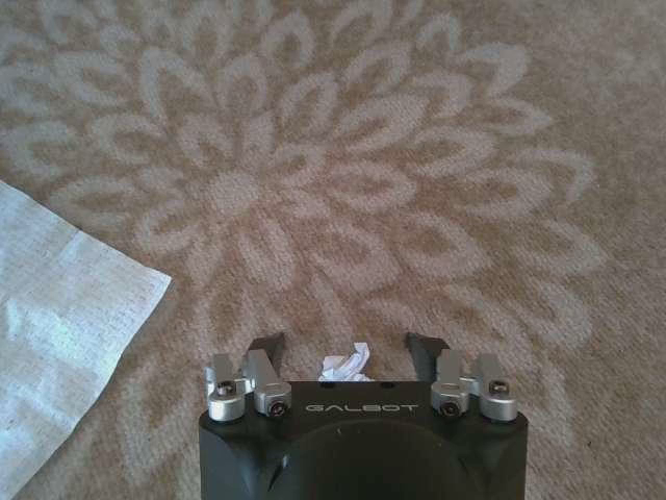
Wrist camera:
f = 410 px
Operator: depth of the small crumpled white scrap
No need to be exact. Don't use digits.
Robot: twenty-three centimetres
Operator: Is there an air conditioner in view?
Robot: no
